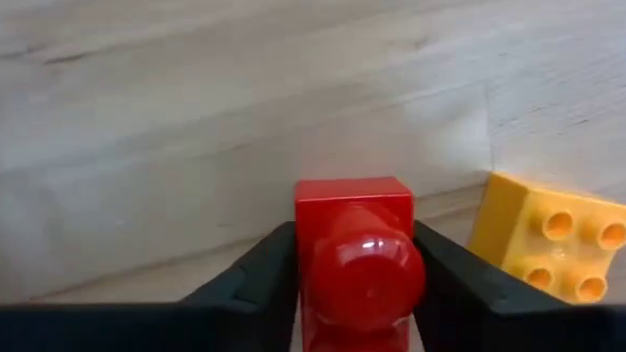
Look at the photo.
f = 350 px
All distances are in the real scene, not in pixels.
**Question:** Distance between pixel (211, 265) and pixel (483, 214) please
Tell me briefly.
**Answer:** My estimate is 3.6 inches.

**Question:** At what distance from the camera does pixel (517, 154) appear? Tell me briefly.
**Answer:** Its depth is about 4.4 inches.

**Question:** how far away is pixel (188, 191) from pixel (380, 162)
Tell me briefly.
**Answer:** Roughly 2.4 inches.

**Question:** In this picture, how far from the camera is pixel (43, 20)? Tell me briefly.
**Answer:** It's roughly 3.9 inches from the lens.

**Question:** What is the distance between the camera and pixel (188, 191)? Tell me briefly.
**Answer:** 4.4 inches from the camera.

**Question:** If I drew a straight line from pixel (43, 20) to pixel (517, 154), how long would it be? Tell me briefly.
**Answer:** About 5.9 inches, straight-line.

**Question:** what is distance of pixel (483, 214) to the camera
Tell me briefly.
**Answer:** Depth: 4.4 inches.

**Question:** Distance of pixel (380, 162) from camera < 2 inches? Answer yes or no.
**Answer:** no

